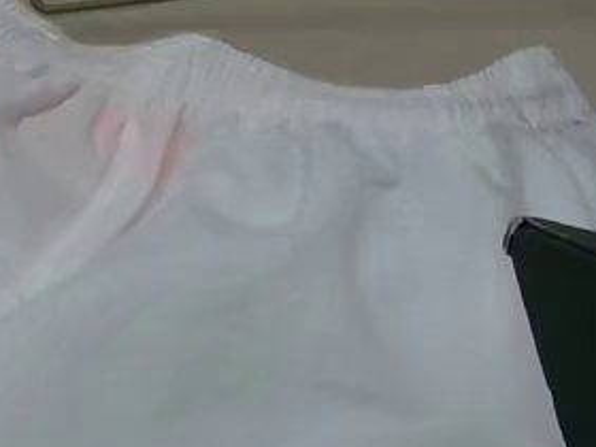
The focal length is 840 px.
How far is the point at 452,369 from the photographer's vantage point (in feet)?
0.685

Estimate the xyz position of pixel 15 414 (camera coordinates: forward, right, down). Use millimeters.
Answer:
(184, -64, 44)

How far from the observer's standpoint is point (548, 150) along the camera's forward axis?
0.253 meters

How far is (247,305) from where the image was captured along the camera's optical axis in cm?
21.3

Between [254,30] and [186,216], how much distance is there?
11.0 cm

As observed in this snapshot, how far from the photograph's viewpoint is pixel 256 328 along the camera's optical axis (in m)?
0.209

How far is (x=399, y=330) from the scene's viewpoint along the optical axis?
21.4cm

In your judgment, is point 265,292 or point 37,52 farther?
point 37,52

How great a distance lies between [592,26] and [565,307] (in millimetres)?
254

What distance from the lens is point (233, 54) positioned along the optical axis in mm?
266

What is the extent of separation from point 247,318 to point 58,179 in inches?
2.77

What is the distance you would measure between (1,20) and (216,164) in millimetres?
100

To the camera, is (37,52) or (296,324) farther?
(37,52)

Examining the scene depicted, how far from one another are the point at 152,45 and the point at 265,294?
99 mm

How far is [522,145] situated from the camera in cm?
25.5

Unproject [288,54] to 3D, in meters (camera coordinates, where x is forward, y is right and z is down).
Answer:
(0.303, -0.004, -0.061)

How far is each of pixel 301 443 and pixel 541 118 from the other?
12.6cm

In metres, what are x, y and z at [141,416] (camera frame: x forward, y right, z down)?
(0.189, -0.036, 0.044)

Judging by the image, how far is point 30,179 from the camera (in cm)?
23.3

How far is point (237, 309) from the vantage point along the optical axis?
8.34 inches

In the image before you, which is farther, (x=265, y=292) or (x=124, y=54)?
(x=124, y=54)
